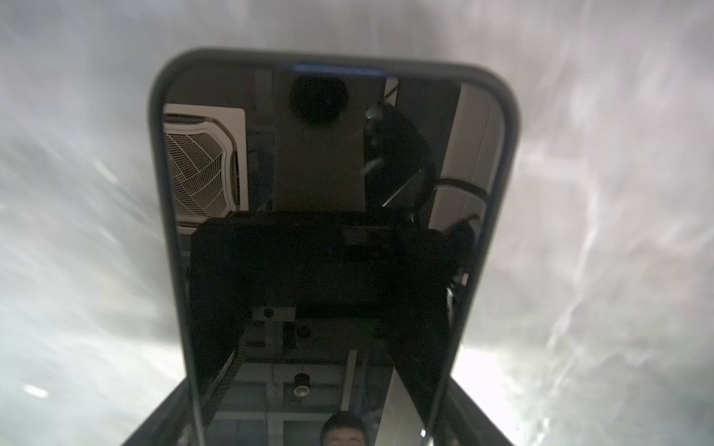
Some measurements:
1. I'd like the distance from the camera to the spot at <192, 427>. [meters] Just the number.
0.065
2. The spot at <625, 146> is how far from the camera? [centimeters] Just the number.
9.8
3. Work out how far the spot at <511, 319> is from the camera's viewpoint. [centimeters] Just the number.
11.3
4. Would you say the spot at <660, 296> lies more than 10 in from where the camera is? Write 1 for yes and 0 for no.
0
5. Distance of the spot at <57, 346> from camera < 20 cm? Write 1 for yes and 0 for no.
1
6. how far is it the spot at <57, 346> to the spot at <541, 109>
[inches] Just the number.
7.1
